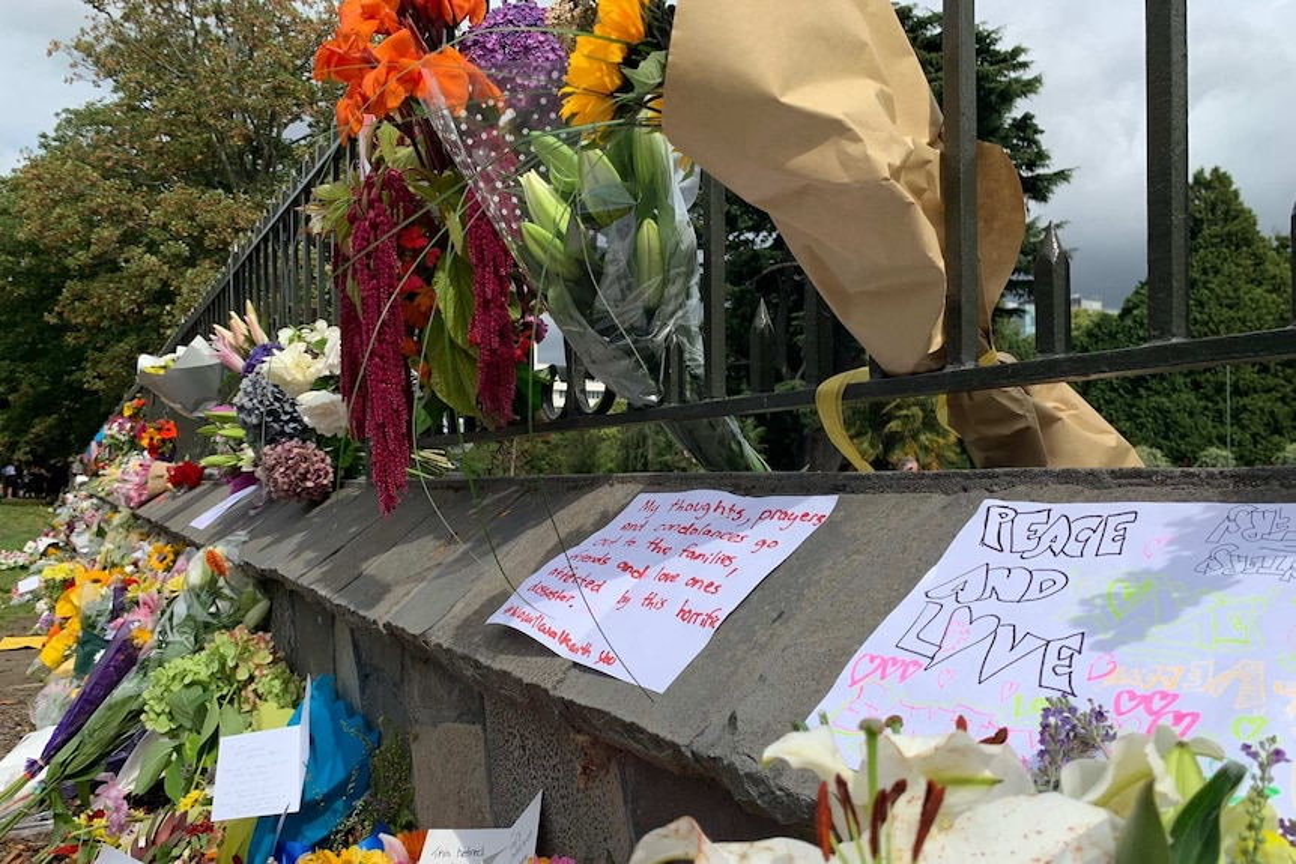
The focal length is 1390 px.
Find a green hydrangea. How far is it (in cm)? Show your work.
Position in the image: (220, 681)
Edge pixels: (145, 703), (283, 663)
Span in pixels = √((283 − 145)² + (703 − 663)²) = 144 px
Physical span ≈ 21.0 cm
Depth = focal length × physical span ÷ span in pixels = 1390 × 21.0 ÷ 144 = 202.7 cm
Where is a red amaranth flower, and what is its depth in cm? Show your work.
Position in the image: (382, 331)
Edge pixels: (376, 172), (385, 514)
Span in pixels = √((385 − 376)² + (514 − 172)²) = 342 px
Physical span ≈ 40.7 cm
Depth = focal length × physical span ÷ span in pixels = 1390 × 40.7 ÷ 342 = 165.4 cm
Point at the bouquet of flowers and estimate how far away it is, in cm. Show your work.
Position in the image: (283, 409)
Edge pixels: (250, 304), (298, 499)
Span in pixels = √((298 − 250)² + (499 − 304)²) = 201 px
Physical span ≈ 39.1 cm
Depth = focal length × physical span ÷ span in pixels = 1390 × 39.1 ÷ 201 = 270.4 cm
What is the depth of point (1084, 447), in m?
1.314
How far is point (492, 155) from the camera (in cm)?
144.5
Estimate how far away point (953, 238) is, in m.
1.163
